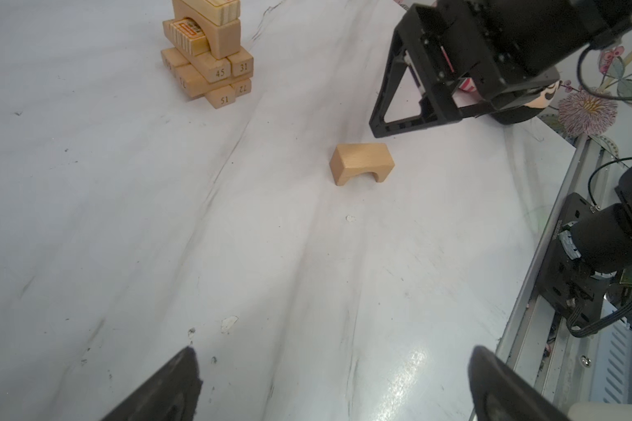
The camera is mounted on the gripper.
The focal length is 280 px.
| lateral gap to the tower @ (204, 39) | left: 11.8cm |
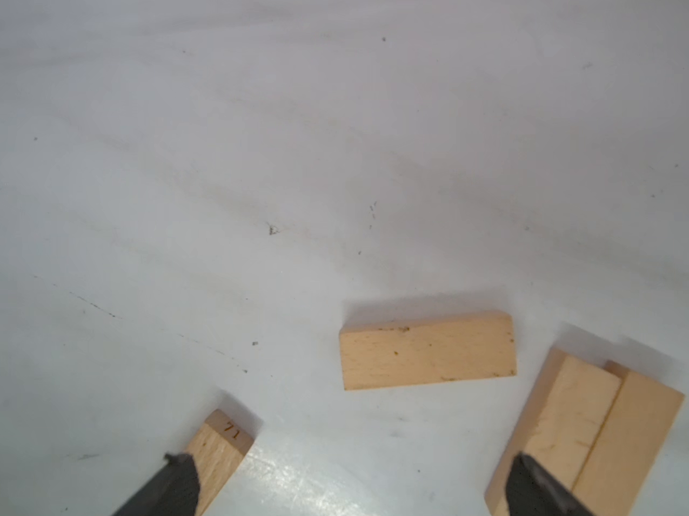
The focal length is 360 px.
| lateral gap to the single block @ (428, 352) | right: 3.5cm |
